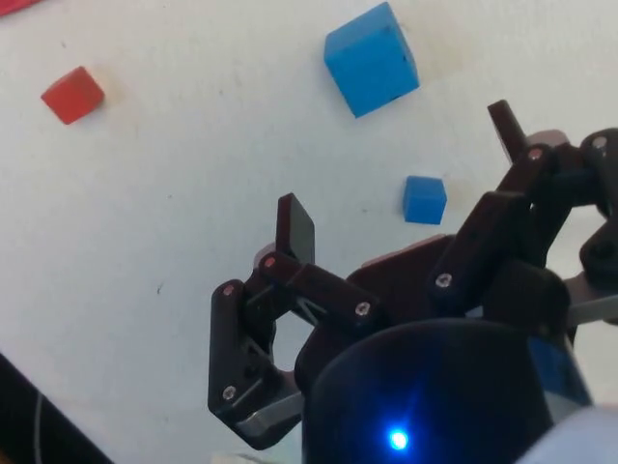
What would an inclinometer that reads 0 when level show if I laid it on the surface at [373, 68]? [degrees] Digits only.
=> 1
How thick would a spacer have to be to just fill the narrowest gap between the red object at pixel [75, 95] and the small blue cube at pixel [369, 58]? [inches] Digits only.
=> 7.1
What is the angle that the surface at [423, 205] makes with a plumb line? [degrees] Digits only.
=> 89
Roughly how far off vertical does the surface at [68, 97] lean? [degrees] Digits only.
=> 83
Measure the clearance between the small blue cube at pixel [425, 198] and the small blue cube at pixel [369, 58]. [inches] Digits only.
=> 3.5
